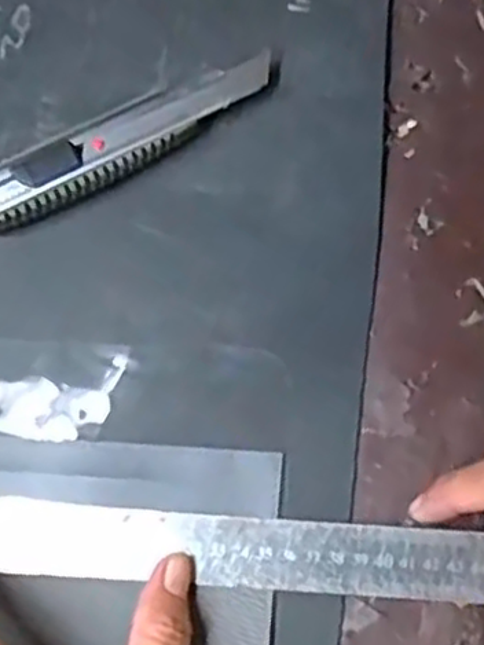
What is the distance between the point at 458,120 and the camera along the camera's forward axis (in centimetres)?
41.5

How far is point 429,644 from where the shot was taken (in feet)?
1.164

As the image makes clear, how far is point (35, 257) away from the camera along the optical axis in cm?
41.3

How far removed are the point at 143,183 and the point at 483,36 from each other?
0.621 ft

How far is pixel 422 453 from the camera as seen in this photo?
37.3 cm

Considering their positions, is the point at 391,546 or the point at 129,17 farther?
the point at 129,17

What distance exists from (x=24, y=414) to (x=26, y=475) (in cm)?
2.7

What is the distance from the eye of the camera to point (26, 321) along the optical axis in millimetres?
407

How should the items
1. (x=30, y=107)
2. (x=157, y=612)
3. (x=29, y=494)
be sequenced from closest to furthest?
(x=157, y=612)
(x=29, y=494)
(x=30, y=107)

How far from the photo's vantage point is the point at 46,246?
414 mm

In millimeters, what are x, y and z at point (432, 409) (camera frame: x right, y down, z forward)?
(85, 39, 379)

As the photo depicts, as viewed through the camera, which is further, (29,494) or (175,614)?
(29,494)

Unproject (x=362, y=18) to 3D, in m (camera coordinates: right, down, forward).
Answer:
(0.062, -0.158, 0.435)

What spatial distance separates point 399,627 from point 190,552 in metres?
0.092

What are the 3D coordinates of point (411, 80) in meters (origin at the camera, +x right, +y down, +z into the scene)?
(0.086, -0.123, 0.425)

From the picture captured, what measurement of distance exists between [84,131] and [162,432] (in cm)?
14.9

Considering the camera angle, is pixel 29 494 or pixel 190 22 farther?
pixel 190 22

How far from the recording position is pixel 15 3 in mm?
459

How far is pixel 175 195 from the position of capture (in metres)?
0.419

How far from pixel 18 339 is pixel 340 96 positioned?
0.631 ft

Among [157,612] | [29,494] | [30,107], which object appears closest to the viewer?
[157,612]

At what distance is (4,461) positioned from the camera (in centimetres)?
39.1

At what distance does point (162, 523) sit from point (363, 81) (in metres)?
0.231
